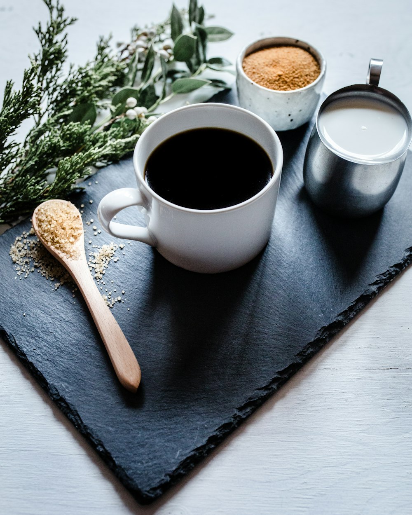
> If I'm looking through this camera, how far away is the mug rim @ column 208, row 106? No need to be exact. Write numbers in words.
eighteen inches
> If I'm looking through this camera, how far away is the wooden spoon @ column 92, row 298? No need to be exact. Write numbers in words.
eighteen inches
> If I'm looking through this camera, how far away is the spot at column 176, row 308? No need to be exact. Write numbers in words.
eighteen inches
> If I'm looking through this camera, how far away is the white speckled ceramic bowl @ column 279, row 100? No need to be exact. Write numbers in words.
twenty inches
